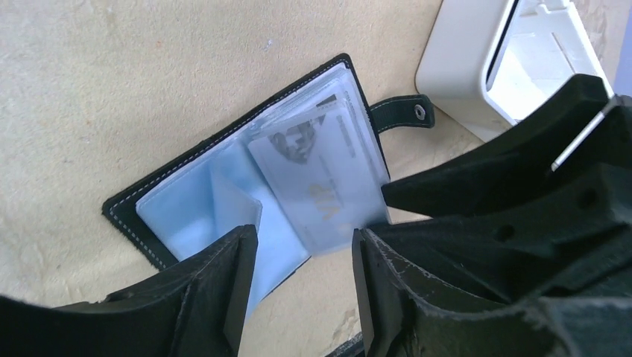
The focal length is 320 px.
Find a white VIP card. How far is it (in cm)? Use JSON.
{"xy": [308, 152], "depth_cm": 17.2}
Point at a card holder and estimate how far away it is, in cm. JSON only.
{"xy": [205, 195], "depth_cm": 16.2}
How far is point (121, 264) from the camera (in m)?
0.16
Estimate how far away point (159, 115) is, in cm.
15.0
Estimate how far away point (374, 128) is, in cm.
22.5
